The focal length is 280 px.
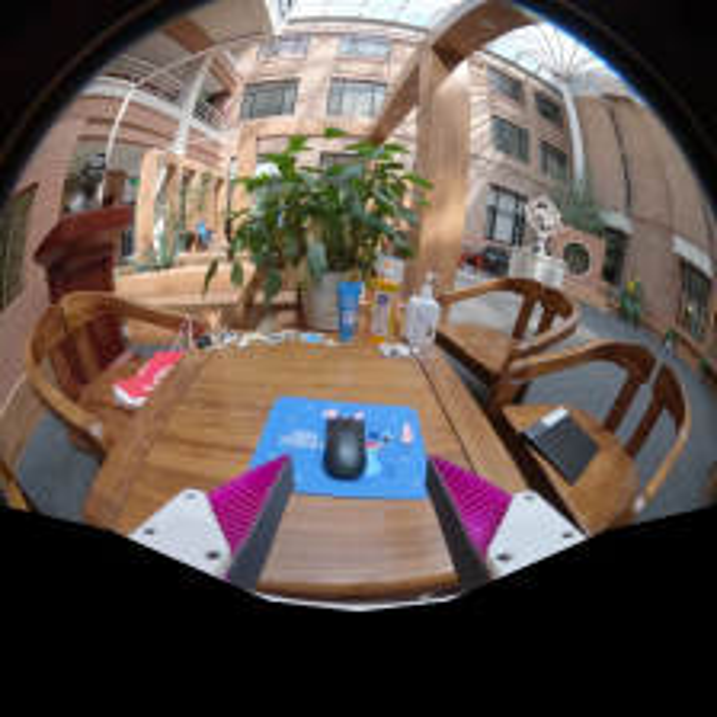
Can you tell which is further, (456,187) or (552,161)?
(552,161)

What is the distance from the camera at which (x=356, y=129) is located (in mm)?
3535

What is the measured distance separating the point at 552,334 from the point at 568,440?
504 mm

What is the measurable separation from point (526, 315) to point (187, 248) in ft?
21.417

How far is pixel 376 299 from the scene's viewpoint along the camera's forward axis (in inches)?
27.92

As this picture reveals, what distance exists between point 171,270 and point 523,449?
287.3 cm

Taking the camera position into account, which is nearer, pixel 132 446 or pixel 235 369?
pixel 132 446

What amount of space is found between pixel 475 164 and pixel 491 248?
241.2 cm

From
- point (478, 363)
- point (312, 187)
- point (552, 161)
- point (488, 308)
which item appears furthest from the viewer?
point (552, 161)

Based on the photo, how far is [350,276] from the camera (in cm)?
108.5

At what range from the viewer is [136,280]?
1879 millimetres

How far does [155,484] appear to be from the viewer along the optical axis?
0.932ft

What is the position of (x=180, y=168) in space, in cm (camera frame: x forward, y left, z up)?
(400.4, 388.7, 413.6)

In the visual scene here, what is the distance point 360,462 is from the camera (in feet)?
1.178

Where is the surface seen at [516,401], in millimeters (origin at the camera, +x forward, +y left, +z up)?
(1489, -955, -266)

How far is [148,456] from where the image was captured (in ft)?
1.066

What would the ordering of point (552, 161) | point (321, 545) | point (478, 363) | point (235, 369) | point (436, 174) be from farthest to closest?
point (552, 161)
point (436, 174)
point (478, 363)
point (235, 369)
point (321, 545)

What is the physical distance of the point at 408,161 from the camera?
204.87 inches

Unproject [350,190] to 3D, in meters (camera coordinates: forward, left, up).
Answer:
(1.007, 0.035, 0.688)

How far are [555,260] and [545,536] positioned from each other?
613.5 cm

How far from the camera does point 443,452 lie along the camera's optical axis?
41.8 centimetres

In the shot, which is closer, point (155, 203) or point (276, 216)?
point (276, 216)

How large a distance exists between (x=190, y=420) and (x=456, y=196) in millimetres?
1849
